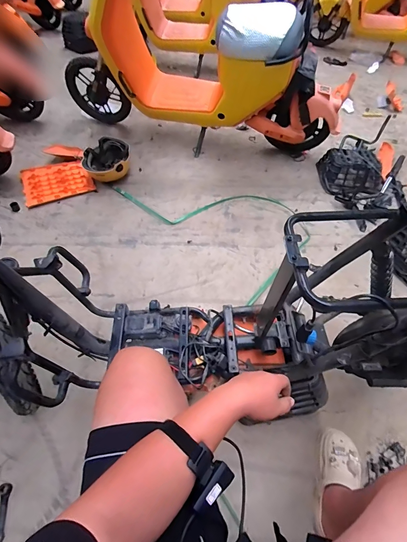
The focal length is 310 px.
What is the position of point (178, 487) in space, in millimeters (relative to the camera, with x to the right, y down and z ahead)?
(-31, 271, 388)

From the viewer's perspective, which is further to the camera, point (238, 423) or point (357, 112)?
point (357, 112)

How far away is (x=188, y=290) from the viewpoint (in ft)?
4.126

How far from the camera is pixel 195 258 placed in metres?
1.346

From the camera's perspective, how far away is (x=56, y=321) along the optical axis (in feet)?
2.205

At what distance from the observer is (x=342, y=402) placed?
99.9cm

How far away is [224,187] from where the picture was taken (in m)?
1.675

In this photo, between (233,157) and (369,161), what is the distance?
75.5cm

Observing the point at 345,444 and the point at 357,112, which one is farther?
the point at 357,112

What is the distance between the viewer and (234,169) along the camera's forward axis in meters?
1.817

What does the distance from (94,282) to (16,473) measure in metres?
0.624

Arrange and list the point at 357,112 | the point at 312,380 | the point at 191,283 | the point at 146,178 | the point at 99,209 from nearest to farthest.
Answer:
1. the point at 312,380
2. the point at 191,283
3. the point at 99,209
4. the point at 146,178
5. the point at 357,112

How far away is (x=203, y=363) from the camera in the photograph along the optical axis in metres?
0.775

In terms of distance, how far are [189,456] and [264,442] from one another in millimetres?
616

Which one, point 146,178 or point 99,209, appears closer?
point 99,209

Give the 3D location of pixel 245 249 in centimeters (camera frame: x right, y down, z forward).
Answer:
(18.8, -9.8, 139.1)

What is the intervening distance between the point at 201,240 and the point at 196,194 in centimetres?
33.5

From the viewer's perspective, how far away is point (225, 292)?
1.249 meters

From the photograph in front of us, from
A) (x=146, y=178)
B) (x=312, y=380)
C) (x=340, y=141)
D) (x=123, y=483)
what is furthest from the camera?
(x=340, y=141)

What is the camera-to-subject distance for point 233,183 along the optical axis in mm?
1715

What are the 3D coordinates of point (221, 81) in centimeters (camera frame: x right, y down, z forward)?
(9.0, -94.1, 154.6)

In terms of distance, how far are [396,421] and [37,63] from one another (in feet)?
8.639

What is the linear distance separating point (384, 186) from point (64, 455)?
6.138 ft
